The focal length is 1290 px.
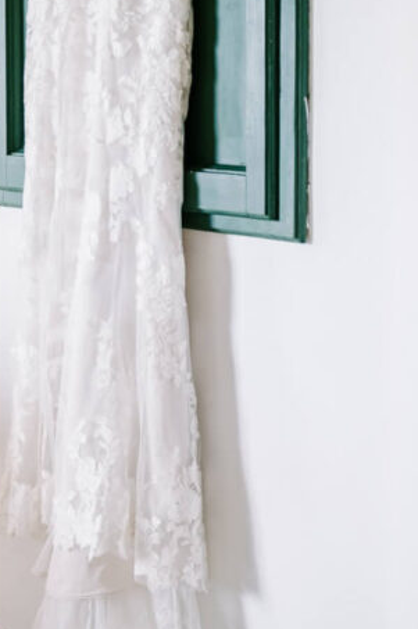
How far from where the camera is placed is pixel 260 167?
2.35 metres

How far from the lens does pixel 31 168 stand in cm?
266

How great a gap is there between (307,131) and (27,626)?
1.38m

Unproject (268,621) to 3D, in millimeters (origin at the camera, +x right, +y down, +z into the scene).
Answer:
(112, 582, 2529)

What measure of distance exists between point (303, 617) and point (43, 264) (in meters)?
0.87

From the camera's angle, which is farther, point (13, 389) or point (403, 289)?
point (13, 389)

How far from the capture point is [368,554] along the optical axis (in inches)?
92.7

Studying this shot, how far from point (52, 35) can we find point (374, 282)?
858 mm

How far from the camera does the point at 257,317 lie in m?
2.44

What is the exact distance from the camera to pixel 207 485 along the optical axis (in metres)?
2.56

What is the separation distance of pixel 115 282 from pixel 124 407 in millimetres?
241

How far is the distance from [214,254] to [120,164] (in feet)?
0.83

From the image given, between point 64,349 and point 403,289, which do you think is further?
point 64,349

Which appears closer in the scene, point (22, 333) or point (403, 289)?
point (403, 289)

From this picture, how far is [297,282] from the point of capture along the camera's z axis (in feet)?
7.77

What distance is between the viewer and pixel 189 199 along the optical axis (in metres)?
2.47

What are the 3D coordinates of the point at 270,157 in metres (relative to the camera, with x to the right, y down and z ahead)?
(0.11, -0.29, 2.34)

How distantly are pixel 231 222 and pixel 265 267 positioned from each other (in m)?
0.11

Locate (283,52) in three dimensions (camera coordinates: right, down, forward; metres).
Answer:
(0.14, -0.47, 2.30)

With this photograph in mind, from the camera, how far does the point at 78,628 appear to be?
2583 mm

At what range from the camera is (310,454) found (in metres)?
2.41
